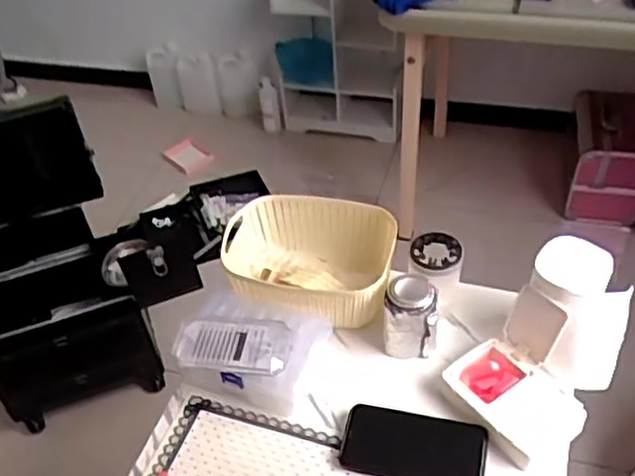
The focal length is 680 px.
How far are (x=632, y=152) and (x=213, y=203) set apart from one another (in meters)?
1.167

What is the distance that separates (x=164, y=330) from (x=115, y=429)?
12.41 inches

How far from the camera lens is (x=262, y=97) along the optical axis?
244.3 centimetres

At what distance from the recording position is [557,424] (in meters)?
0.713

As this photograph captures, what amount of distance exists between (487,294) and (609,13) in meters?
0.790

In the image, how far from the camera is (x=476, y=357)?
78.2 cm

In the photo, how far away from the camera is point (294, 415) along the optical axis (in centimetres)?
75.7

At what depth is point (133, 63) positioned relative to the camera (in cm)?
242.7

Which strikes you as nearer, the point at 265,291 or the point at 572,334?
the point at 572,334

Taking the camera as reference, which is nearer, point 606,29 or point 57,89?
point 606,29

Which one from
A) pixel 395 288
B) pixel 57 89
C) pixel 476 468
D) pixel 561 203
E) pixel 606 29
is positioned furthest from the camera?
pixel 57 89

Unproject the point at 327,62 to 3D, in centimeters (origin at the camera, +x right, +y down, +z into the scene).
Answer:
(3.2, -56.0, 223.3)

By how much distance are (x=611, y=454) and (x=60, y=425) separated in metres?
1.261

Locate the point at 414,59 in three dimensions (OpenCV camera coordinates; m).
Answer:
(0.236, -0.432, 1.701)

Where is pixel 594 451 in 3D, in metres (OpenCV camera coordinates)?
(0.587, 0.453, 1.425)

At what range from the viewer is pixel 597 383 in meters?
0.773

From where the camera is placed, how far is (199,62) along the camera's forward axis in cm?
240.3

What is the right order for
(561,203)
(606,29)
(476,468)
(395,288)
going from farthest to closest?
(561,203), (606,29), (395,288), (476,468)

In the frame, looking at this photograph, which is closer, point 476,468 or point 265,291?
point 476,468

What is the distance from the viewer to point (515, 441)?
27.63 inches

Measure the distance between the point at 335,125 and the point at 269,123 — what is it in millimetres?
243

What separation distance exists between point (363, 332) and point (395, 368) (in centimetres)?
6.5

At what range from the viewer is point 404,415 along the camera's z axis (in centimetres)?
73.9
